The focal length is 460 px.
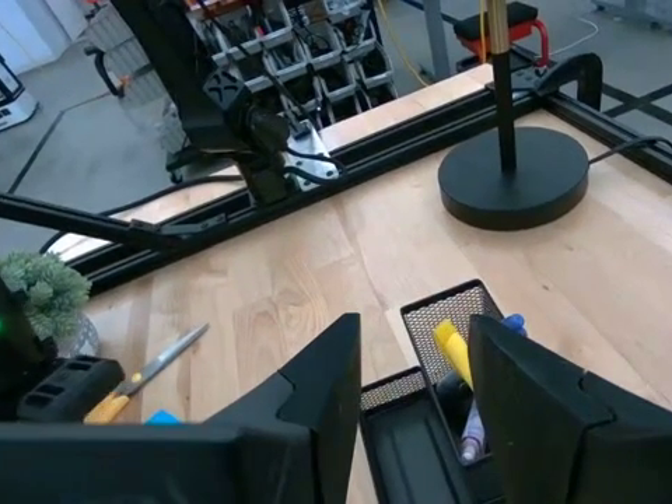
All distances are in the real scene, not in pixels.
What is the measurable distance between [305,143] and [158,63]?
8.97 inches

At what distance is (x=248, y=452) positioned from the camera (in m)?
0.036

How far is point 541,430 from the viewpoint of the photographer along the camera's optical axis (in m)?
0.067

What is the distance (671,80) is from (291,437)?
254.6cm

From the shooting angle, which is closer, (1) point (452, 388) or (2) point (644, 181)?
(1) point (452, 388)

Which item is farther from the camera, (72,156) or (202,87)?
(72,156)

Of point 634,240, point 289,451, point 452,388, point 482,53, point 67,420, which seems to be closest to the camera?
point 289,451

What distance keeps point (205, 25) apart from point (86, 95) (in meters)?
3.237

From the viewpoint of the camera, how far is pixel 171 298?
1.714 feet

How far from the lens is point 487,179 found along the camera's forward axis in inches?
18.00

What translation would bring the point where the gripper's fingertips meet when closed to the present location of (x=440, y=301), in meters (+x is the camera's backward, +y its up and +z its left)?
(-0.169, -0.012, -0.047)

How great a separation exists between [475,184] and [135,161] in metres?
3.013

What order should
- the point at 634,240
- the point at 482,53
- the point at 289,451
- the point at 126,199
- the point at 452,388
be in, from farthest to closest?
the point at 126,199
the point at 482,53
the point at 634,240
the point at 452,388
the point at 289,451

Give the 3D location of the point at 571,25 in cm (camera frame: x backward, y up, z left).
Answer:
(-267.1, 139.4, -145.5)

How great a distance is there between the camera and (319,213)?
1.818 feet

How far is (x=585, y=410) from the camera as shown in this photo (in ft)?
0.191

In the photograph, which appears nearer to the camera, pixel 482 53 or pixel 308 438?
pixel 308 438

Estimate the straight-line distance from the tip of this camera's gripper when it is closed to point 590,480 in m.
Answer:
0.056

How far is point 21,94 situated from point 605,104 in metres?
4.974

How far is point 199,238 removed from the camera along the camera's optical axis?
1.847ft

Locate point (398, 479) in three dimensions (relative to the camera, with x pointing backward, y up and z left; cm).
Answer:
(-28.9, -14.8, -4.1)

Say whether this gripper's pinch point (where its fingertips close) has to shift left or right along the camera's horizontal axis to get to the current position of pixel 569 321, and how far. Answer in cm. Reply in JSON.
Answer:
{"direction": "right", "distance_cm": 16.5}

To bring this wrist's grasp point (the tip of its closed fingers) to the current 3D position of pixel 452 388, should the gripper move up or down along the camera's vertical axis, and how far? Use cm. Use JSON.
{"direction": "down", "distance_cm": 6.0}

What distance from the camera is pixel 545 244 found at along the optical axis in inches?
15.96

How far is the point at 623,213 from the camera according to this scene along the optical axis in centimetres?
40.0

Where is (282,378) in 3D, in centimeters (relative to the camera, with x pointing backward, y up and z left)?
(-7.1, -2.0, 0.8)

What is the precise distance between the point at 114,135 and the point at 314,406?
13.228ft
